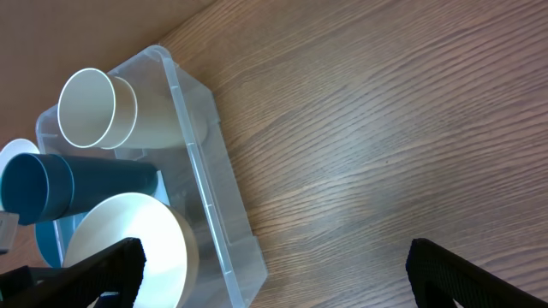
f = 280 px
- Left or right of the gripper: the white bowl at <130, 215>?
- In this image, the white bowl at <130, 215> sits on the gripper's left.
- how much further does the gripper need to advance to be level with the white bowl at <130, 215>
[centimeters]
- The forward distance from the fingertips along the gripper's pointing direction to the white bowl at <130, 215> is 21.8 centimeters.
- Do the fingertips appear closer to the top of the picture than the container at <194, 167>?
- No.
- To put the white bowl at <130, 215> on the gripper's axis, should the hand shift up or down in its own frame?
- In the gripper frame, pointing straight at the white bowl at <130, 215> requires the gripper to move down.
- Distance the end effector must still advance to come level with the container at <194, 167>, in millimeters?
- Projected onto the approach axis, the distance from the fingertips to the container at <194, 167> comes to 231 millimeters.
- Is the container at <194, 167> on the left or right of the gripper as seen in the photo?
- Relative to the gripper, the container at <194, 167> is on the left.
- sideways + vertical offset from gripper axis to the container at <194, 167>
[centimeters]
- The in-plane displacement from the gripper axis to the container at <194, 167> amounts to 9.6 centimeters left and 8.7 centimeters down.
